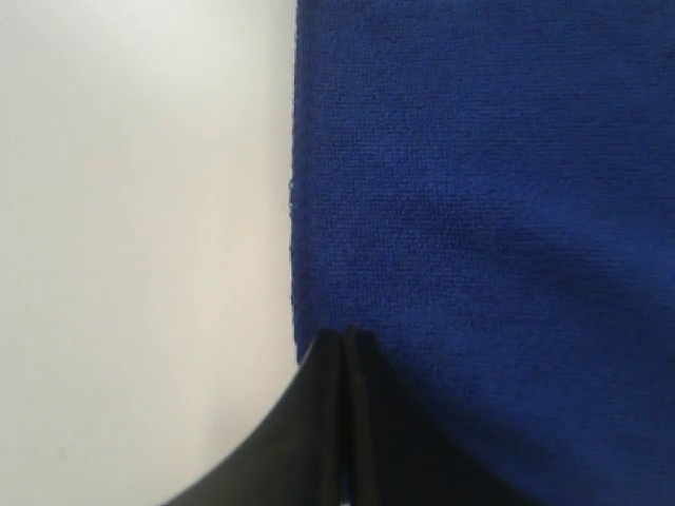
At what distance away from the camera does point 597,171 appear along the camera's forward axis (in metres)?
0.14

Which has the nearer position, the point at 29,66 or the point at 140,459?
the point at 140,459

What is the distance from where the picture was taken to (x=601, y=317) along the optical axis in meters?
0.13

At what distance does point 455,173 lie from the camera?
0.14 metres

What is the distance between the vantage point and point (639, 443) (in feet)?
0.40

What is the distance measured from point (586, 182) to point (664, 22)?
5.2cm

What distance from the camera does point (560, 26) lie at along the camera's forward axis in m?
0.14

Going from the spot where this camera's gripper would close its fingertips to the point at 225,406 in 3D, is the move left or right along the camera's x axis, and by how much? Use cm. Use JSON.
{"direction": "left", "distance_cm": 3.0}

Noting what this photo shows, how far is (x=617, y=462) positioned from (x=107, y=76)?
17.3cm

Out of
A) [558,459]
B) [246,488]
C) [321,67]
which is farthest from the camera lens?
[321,67]

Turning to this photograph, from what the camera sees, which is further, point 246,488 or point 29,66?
point 29,66

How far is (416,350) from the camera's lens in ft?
0.42

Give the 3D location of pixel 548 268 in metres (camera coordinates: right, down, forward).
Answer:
(0.053, 0.010, 0.131)

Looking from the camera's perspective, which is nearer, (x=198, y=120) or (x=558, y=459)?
(x=558, y=459)

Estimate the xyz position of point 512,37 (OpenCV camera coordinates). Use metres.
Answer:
(0.049, -0.053, 0.145)

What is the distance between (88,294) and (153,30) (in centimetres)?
8.2

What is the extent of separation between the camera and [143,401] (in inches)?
5.43

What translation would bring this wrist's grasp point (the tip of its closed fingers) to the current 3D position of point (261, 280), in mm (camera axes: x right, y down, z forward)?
(-22, -18, 20)

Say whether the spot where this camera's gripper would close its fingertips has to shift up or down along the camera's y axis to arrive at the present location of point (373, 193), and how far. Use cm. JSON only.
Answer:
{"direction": "up", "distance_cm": 4.1}

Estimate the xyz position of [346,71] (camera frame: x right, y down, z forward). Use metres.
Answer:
(0.003, -0.044, 0.145)

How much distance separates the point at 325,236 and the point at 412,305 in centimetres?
2.8

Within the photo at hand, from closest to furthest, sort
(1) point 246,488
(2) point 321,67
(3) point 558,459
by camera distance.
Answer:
(1) point 246,488 → (3) point 558,459 → (2) point 321,67

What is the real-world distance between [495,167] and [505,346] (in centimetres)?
4.6

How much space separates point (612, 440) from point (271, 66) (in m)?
0.13

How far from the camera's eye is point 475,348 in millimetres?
127

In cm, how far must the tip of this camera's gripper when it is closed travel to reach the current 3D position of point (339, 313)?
1.5

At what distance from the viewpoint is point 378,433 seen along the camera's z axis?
0.07 m
